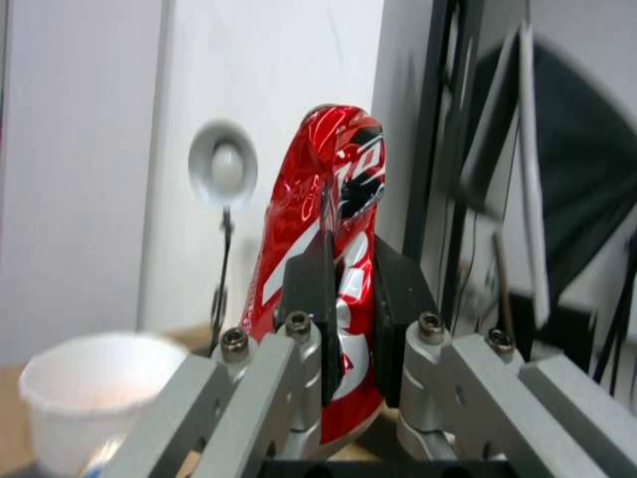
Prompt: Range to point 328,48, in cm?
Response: 77.9 centimetres

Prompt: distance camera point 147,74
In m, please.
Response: 1.141 metres

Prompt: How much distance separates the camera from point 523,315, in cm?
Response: 228.3 centimetres

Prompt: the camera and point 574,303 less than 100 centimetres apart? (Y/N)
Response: N

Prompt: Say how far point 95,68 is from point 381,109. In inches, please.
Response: 36.3 inches

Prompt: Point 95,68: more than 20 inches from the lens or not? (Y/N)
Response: Y

